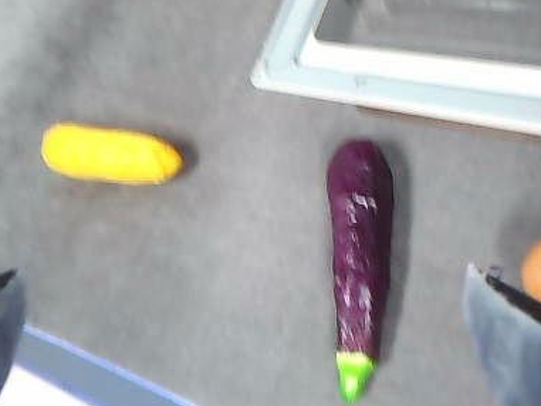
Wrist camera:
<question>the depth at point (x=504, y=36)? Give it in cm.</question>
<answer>45.2 centimetres.</answer>
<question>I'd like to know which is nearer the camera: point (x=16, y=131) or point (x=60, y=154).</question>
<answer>Point (x=60, y=154).</answer>
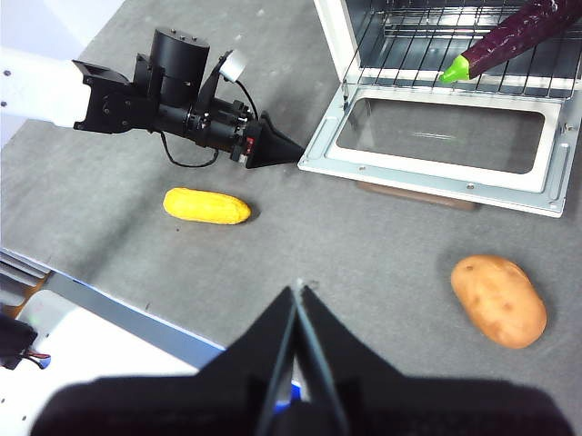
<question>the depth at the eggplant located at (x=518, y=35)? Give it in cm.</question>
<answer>42.6 centimetres.</answer>
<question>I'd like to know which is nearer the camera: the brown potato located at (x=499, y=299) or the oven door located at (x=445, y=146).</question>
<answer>The brown potato.</answer>
